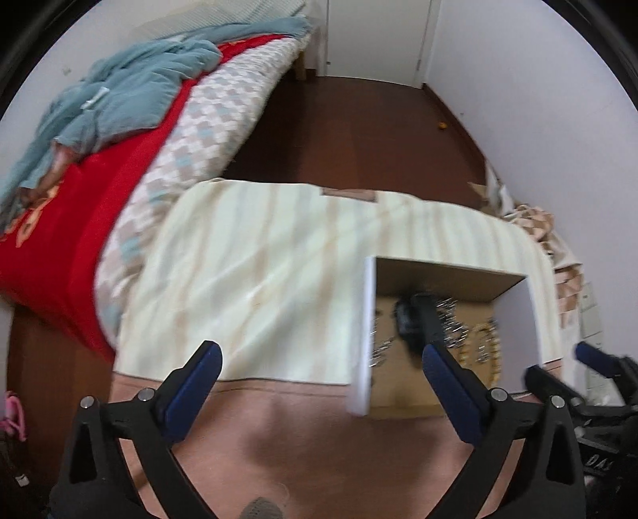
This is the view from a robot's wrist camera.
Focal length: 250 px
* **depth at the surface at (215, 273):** 24.9 cm.
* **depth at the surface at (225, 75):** 49.4 cm.
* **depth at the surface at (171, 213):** 28.8 cm.
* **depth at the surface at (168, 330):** 21.7 cm.
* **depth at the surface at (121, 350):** 20.1 cm.
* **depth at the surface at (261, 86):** 54.2 cm.
